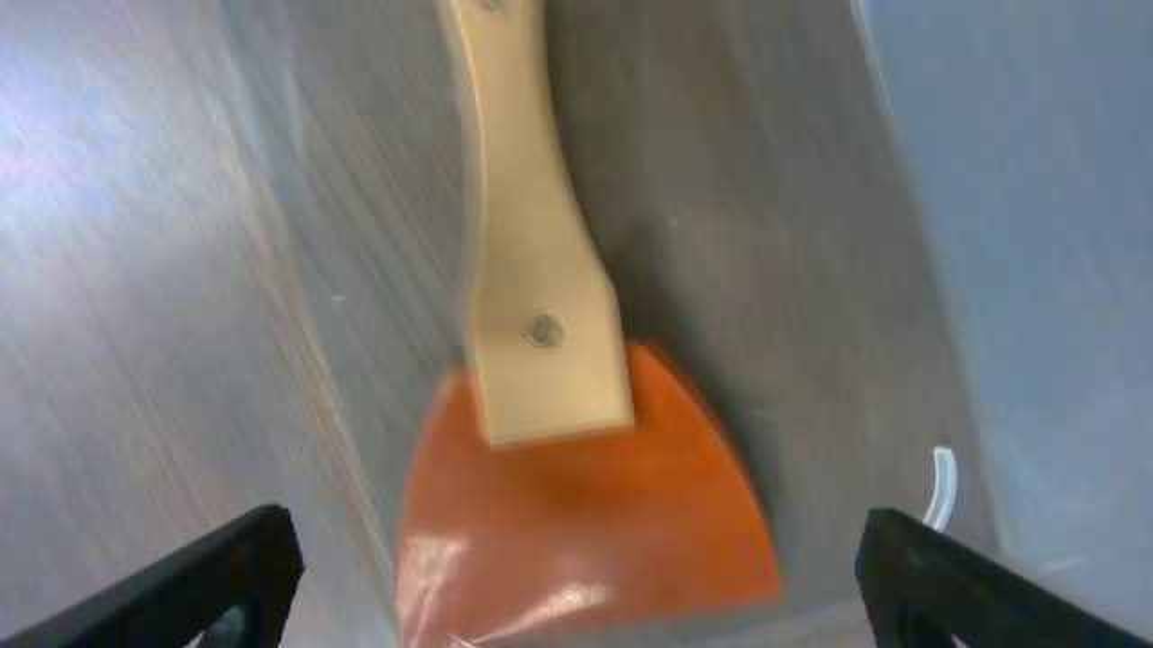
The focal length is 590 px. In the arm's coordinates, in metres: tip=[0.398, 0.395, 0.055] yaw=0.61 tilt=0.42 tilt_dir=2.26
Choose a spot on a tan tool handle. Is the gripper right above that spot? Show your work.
Tan tool handle: pixel (546, 344)
Where the gripper would land: (578, 465)
Error right in the image ≈ -0.007 m
Error up in the image ≈ 0.028 m
Image right, in the arm's axes = (cos(yaw), sin(yaw)) = (cos(0.61), sin(0.61)) = (0.820, 0.573)
Image up, in the arm's axes = (-sin(yaw), cos(yaw)) = (-0.573, 0.820)
Move = error right * image right + error up * image up = -0.007 * (0.820, 0.573) + 0.028 * (-0.573, 0.820) = (-0.022, 0.019) m
New position = tip + move = (0.398, 0.395) + (-0.022, 0.019) = (0.376, 0.414) m
Length of the move = sqrt((-0.022)^2 + 0.019^2) = 0.029 m
Lined up (within 0.02 m)? 0.029 >= 0.02, so no
